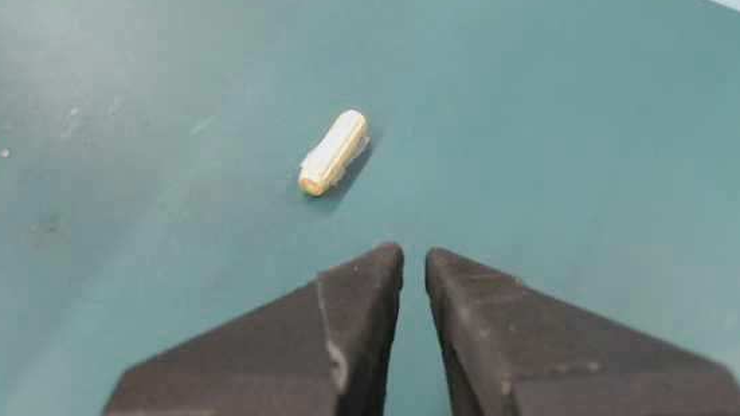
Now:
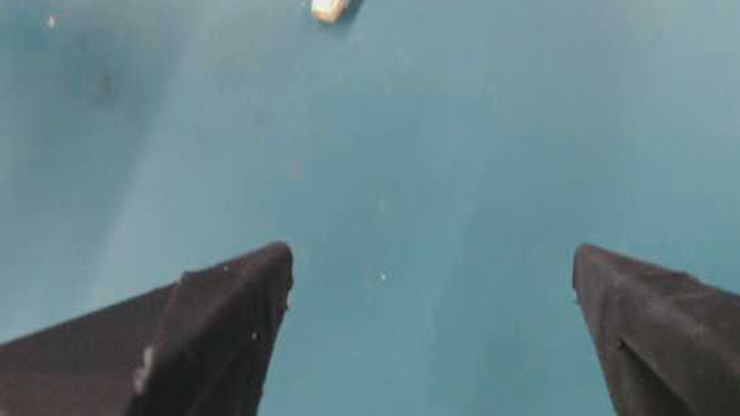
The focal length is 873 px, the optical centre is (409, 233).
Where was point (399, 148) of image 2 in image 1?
hidden
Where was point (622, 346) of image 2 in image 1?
on the gripper
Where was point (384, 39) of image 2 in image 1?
[372, 220]
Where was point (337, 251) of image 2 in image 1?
hidden
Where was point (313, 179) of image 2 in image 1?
hidden
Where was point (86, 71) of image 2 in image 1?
[36, 209]
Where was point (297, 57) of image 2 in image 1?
[275, 225]
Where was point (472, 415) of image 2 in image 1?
out of view
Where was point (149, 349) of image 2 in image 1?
on the gripper
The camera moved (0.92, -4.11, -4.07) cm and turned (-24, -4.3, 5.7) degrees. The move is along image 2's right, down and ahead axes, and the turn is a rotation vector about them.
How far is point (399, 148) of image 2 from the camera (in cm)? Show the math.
Match in image 1: hidden, so can't triangulate
Depth by eye ≈ 24.8 cm
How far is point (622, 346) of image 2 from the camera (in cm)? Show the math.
Match in image 1: it moves with the camera, so can't triangulate
Depth by eye ≈ 13.1 cm
